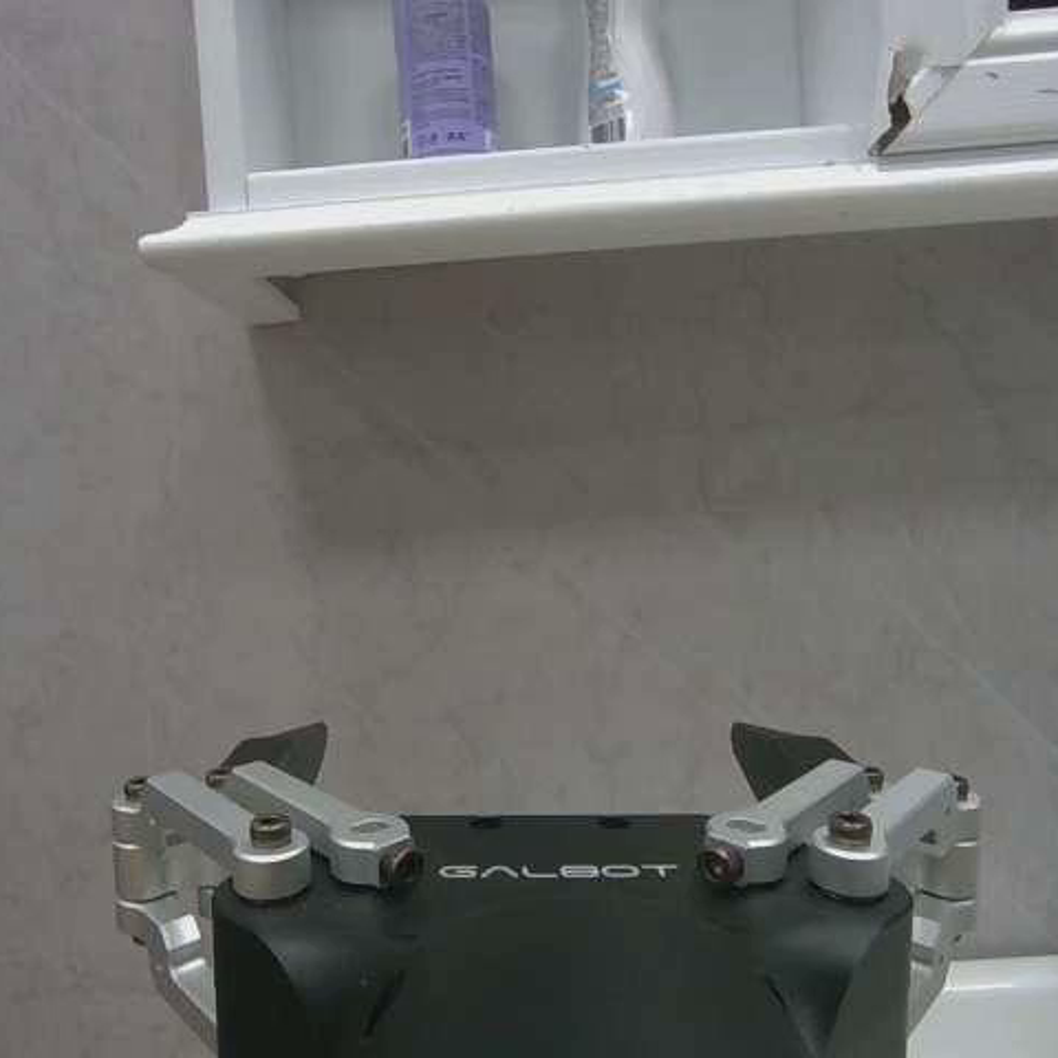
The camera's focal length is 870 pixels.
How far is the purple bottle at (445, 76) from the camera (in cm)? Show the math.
Real size ≈ 4.2 cm
Edge pixels: (400, 79), (492, 73)
Size in the image = √((492 − 400)² + (79 − 73)²) = 92 px
Distance = focal length × real size ÷ size in the image = 870 × 4.2 ÷ 92 = 39.7 cm
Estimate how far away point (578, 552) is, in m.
0.470
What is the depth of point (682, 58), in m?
0.450
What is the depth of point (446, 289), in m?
0.466
